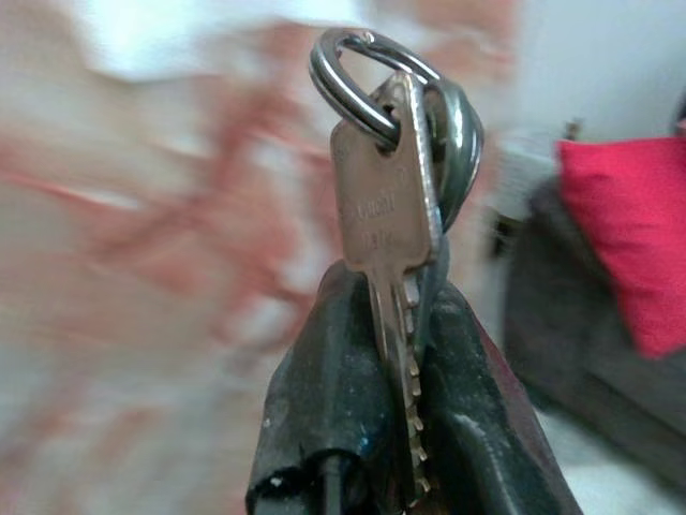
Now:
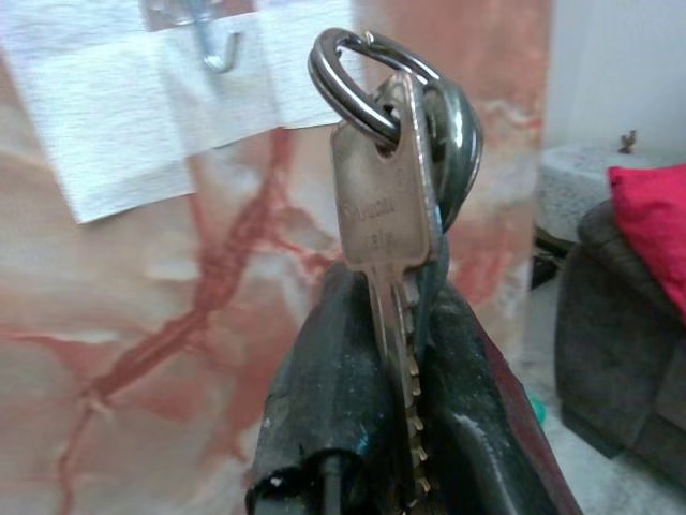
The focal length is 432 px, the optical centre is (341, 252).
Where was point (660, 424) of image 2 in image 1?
[590, 380]
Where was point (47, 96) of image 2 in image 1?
out of view
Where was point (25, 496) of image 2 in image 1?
out of view
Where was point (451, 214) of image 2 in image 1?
on the gripper
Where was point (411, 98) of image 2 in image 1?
moved
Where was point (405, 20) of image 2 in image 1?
out of view
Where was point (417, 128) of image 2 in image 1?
moved
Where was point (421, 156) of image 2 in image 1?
moved
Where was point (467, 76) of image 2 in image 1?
out of view
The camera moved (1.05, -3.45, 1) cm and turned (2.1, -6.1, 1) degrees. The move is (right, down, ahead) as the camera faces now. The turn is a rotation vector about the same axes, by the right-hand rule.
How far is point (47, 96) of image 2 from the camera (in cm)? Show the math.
Same point in image 1: out of view, so can't triangulate
Estimated depth ≈ 10.9 cm
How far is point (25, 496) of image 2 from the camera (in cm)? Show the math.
Same point in image 1: out of view, so can't triangulate
Estimated depth ≈ 12.0 cm
